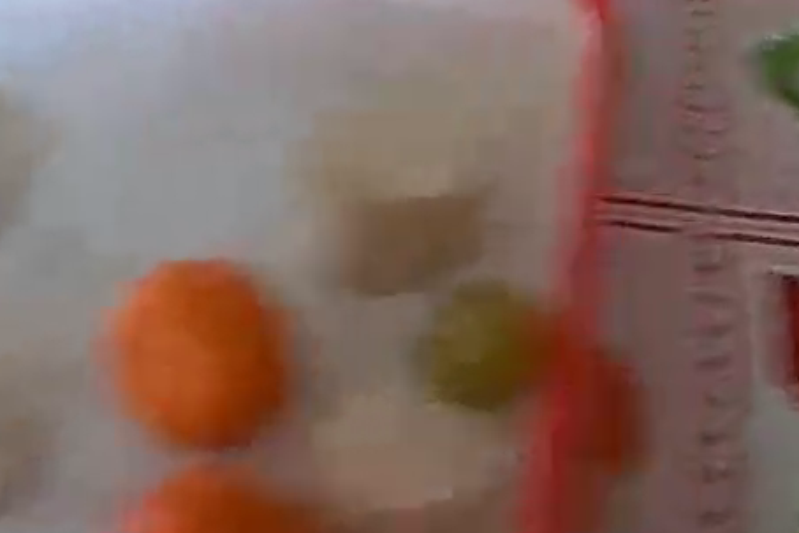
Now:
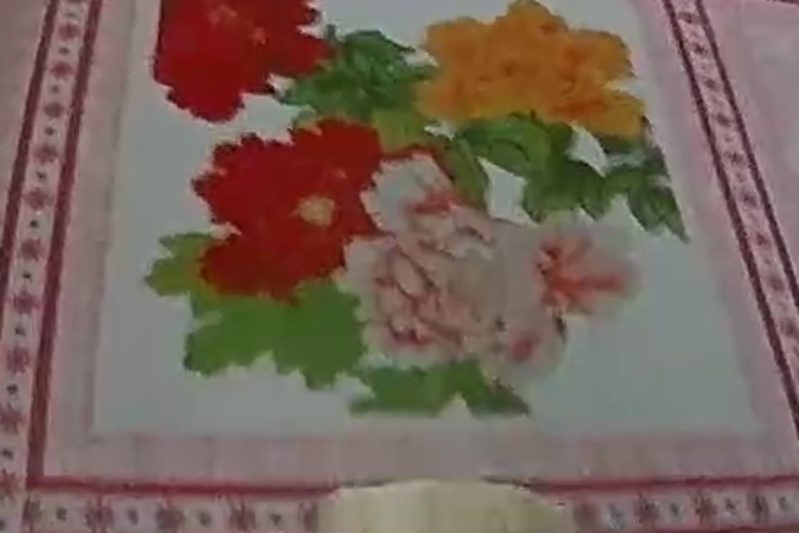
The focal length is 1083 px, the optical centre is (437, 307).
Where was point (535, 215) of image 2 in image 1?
out of view
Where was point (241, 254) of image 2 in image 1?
out of view
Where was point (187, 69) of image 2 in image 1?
out of view
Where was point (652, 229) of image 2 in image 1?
out of view
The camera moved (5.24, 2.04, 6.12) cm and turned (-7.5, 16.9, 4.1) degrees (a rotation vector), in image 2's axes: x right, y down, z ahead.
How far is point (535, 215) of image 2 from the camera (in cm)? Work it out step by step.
In image 1: out of view, so can't triangulate
Estimated depth ~ 17.4 cm
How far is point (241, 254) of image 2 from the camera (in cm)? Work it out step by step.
In image 1: out of view, so can't triangulate
Estimated depth ~ 15.7 cm
